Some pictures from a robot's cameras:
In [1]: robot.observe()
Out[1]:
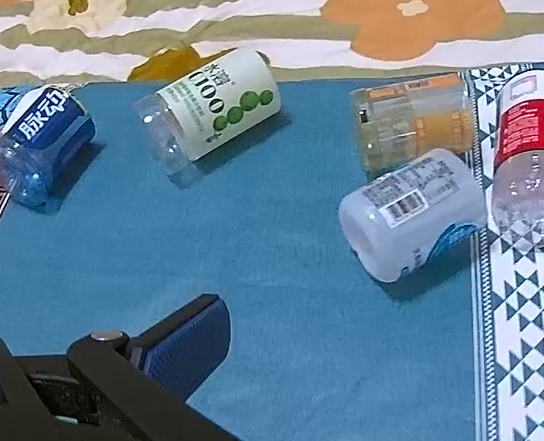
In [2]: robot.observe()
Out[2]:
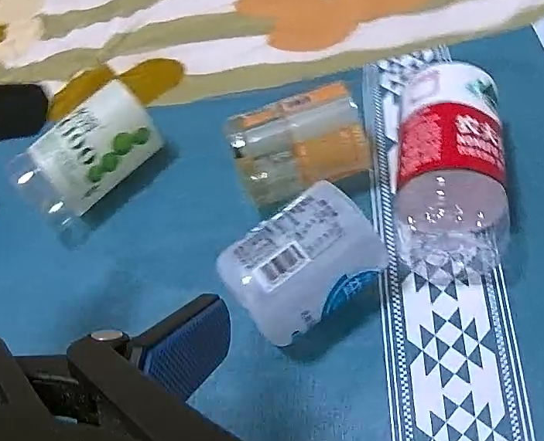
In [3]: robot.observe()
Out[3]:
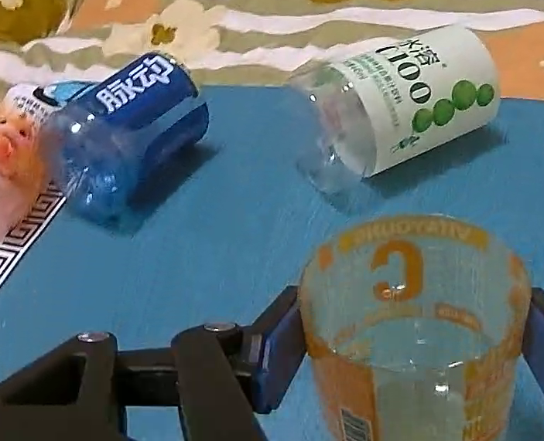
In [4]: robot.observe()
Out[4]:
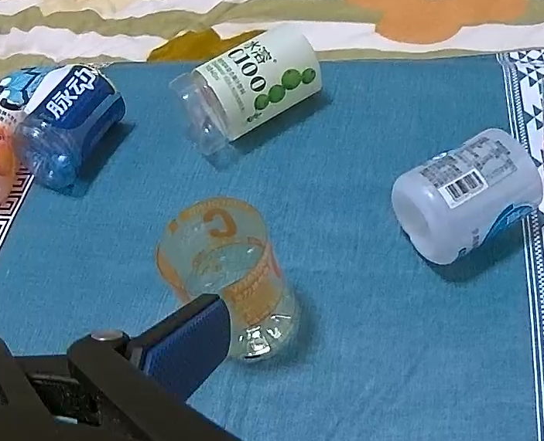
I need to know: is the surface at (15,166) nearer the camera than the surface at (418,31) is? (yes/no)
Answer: Yes.
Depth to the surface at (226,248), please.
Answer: Somewhere near 0.318 m.
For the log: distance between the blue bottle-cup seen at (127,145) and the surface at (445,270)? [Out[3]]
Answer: It's about 0.201 m.
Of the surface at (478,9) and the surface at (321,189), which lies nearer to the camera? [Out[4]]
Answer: Going with the surface at (321,189).
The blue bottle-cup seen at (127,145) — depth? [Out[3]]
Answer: The blue bottle-cup seen at (127,145) sits about 0.295 m away.
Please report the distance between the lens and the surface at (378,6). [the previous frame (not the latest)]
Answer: Estimated at 0.943 m.
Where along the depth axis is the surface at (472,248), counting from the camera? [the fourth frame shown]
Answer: Maybe 0.323 m.
